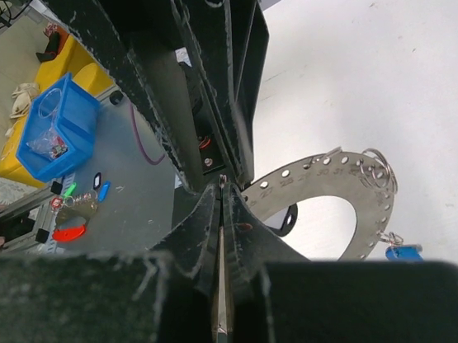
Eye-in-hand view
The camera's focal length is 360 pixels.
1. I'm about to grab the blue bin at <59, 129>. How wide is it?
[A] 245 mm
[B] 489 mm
A
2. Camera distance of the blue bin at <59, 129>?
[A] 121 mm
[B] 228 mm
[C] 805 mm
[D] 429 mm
C
